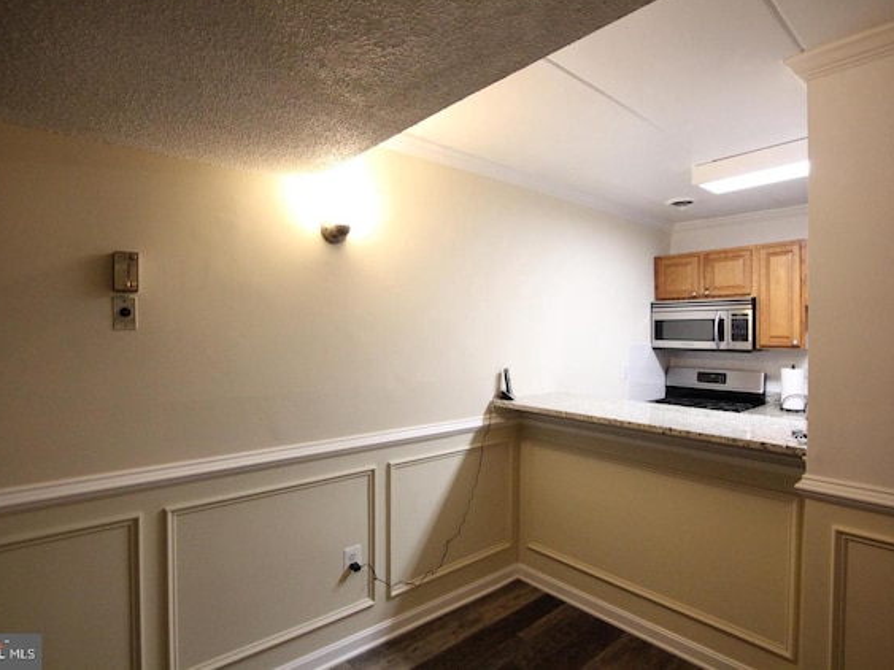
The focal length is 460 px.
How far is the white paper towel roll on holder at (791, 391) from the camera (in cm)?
356.9
